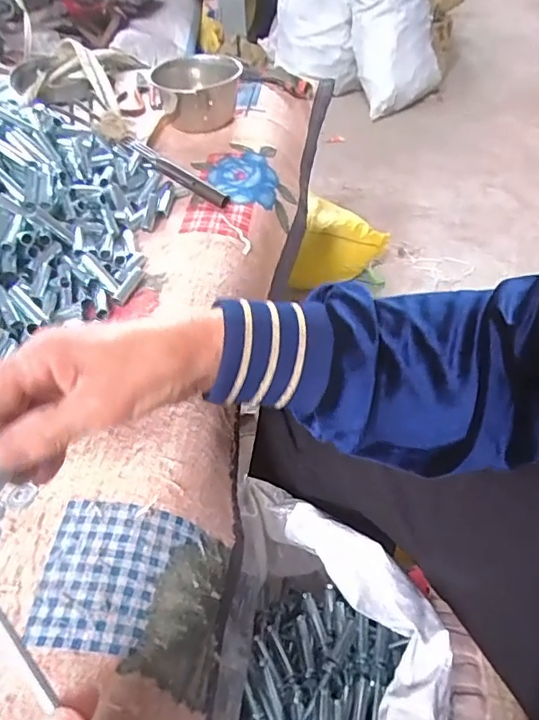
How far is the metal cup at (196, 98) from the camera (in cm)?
73.7
